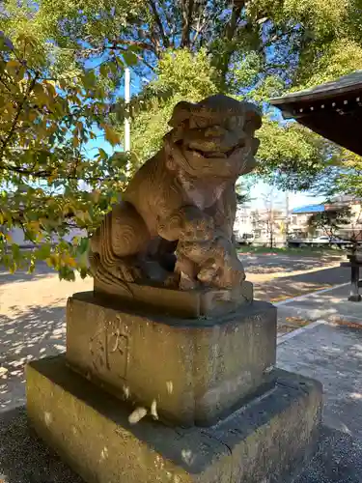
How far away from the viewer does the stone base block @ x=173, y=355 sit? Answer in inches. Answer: About 65.2 in
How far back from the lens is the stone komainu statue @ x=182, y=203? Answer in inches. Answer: About 71.4 in
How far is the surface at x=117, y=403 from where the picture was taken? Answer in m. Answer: About 1.827 m
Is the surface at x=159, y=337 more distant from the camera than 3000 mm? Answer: No
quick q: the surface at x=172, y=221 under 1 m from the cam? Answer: No
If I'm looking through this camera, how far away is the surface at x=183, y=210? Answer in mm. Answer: About 1777 mm
